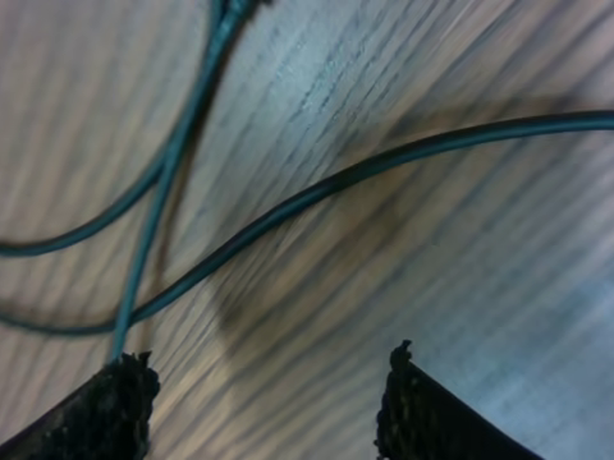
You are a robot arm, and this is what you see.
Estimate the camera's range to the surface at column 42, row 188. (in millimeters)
140 millimetres
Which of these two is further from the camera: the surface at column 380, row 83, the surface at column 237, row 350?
the surface at column 237, row 350
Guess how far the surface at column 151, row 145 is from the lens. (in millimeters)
131 millimetres
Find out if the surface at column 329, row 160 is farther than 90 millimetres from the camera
yes
